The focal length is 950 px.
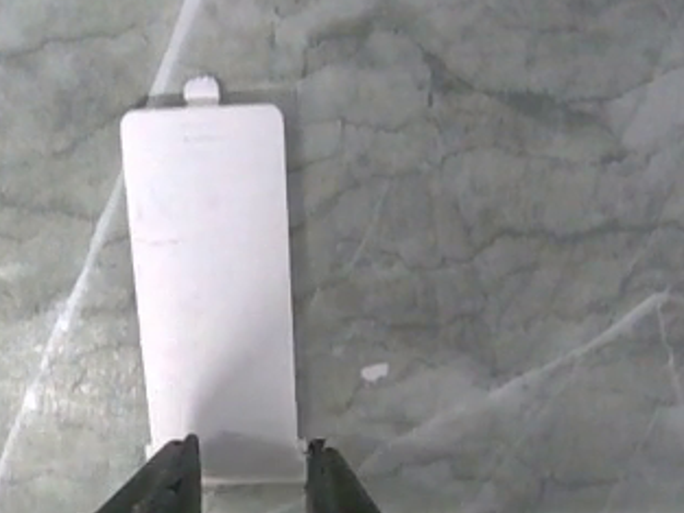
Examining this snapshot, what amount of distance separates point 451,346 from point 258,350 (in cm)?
3.1

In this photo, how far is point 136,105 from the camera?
0.141 meters

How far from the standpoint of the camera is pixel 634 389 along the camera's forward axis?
155 mm

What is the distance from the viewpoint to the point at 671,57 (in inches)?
5.61

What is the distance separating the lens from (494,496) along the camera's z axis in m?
0.160

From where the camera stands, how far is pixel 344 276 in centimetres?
14.9

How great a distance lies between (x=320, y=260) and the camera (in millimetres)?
148

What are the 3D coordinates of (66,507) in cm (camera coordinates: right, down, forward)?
(-4.8, 4.3, 15.8)

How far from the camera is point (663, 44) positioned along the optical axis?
142mm

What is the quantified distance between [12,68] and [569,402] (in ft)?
0.332

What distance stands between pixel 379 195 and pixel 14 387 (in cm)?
6.7

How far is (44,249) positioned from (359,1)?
6.0cm

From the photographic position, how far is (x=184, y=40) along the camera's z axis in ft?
0.457

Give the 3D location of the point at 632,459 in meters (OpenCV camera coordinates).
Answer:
(0.048, 0.034, 0.159)

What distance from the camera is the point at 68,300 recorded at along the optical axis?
5.83 inches

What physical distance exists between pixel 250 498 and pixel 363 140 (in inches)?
2.48

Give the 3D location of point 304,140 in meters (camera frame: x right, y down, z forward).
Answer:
(-0.006, -0.017, 0.143)

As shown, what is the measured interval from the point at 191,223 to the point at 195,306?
0.013 meters
